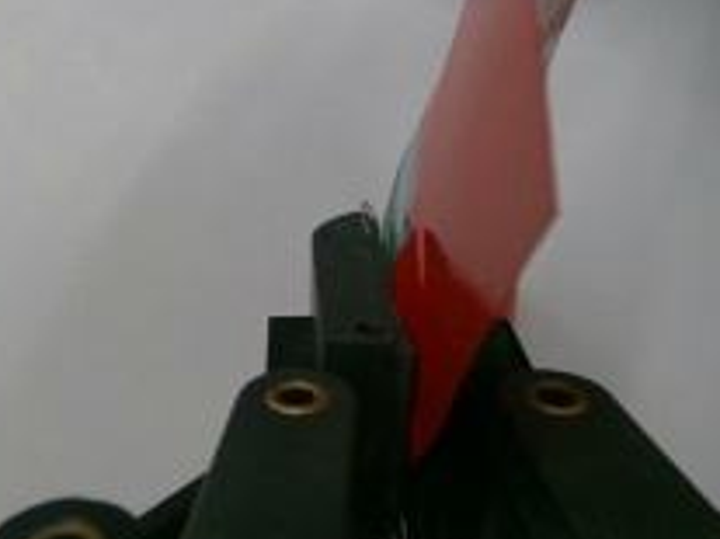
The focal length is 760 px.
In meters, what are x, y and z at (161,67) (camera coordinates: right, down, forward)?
(-0.098, -0.099, 0.359)

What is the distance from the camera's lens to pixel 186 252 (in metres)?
0.30

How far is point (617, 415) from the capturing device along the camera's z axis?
0.243ft

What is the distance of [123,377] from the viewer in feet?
0.90

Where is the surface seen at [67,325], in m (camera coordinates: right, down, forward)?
(-0.114, 0.022, 0.286)

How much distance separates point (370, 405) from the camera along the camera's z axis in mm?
81

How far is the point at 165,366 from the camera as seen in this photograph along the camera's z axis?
0.28 meters

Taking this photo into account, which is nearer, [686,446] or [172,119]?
[686,446]

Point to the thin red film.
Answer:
(450, 286)

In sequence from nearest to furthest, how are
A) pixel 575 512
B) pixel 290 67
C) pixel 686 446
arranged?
pixel 575 512, pixel 686 446, pixel 290 67

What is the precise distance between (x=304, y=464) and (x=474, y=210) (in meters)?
0.03

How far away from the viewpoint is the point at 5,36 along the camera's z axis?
374 mm

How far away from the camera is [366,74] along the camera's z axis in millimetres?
352

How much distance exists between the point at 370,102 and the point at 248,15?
8.9 cm

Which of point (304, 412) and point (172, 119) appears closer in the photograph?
point (304, 412)

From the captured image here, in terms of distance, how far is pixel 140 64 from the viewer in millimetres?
360

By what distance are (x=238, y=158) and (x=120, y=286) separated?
0.254 feet

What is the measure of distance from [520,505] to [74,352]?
244 mm
